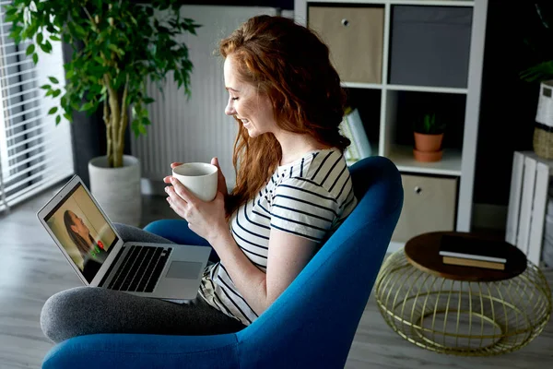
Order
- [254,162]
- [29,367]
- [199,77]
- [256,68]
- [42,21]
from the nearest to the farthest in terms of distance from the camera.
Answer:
[256,68], [254,162], [29,367], [42,21], [199,77]

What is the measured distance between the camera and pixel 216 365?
135cm

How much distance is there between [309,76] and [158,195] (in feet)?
8.66

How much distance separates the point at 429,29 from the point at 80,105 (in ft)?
6.29

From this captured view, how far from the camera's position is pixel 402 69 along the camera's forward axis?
9.79 feet

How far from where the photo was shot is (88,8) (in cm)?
338

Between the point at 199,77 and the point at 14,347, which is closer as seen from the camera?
the point at 14,347

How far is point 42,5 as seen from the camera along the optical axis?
2.92 metres

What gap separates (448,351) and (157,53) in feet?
5.73

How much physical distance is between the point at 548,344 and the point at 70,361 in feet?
5.80

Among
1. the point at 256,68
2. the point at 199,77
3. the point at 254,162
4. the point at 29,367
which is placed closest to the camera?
the point at 256,68

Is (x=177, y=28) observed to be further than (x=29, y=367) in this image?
Yes

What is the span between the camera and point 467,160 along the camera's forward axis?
118 inches

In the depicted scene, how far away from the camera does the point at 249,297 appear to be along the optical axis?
5.01 ft

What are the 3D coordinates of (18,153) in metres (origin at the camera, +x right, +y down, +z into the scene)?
(-1.35, -0.16, 3.66)

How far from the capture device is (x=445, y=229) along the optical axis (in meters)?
3.11

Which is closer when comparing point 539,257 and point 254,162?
point 254,162

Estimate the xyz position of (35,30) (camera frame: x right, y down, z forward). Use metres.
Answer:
(-1.03, -0.65, 2.98)

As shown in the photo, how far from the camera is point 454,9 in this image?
2.84m

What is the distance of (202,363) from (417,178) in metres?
1.92

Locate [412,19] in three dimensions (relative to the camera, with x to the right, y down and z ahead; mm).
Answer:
(563, -681, 2900)

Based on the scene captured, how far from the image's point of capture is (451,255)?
2.32 m

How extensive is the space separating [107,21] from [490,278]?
1990 mm
